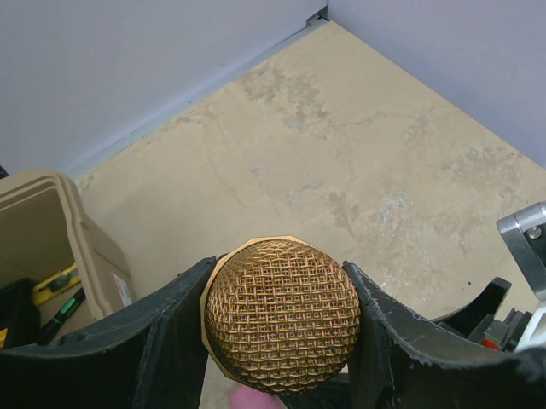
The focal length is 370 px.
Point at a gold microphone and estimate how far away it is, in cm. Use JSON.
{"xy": [280, 302], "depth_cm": 10.9}
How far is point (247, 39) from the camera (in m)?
0.667
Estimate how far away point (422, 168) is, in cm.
57.1
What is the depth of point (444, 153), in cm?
58.2
